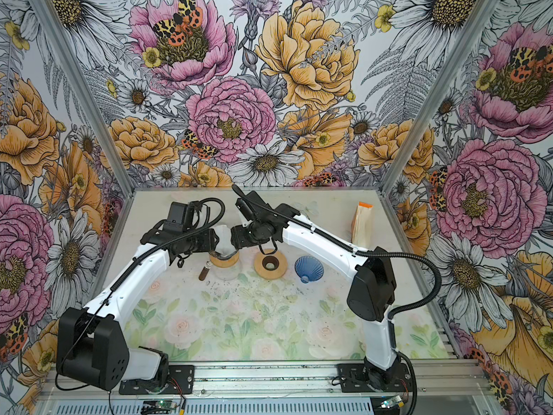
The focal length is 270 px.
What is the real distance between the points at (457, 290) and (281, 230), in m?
0.684
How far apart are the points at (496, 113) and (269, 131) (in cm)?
67.1
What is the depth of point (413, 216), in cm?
108.6
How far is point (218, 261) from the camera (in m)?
0.862
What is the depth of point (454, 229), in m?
0.870
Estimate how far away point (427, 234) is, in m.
1.001
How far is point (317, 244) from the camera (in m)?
0.561
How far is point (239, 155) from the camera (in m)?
1.144
